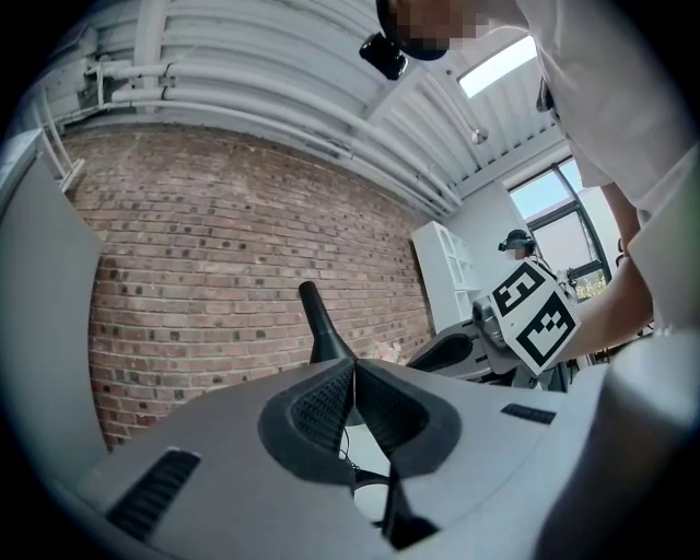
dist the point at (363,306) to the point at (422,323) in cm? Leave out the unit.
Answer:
66.2
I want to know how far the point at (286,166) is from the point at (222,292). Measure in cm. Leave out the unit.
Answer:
95.8
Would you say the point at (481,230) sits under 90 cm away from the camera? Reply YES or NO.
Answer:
NO.
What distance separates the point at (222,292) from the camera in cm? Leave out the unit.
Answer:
60.4
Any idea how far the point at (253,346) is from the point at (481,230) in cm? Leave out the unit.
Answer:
287.2
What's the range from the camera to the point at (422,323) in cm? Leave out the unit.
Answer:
134.5
